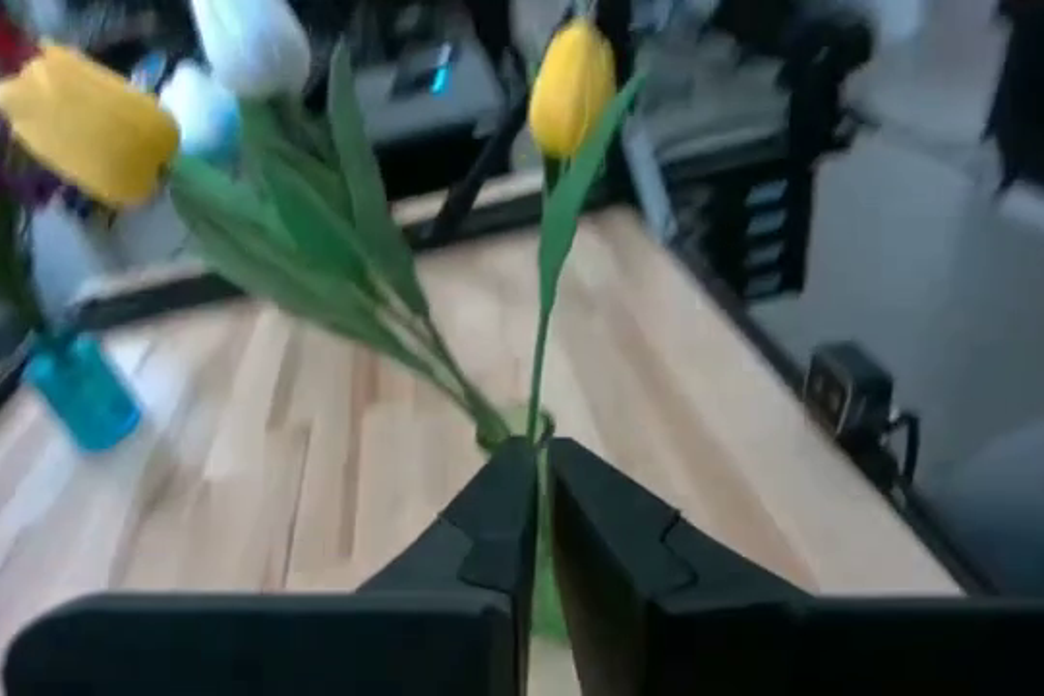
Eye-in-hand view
**Question:** Looking at the blue vase, would the yellow bud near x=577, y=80 have to come closer to the camera or go farther from it to end up there?
**Answer:** farther

**Question:** Horizontally in the photo, is the path from the blue vase to the yellow bud to the right or to the left?
**Answer:** right

**Question:** To head to the yellow bud, should the blue vase move down or up in the image?
**Answer:** up

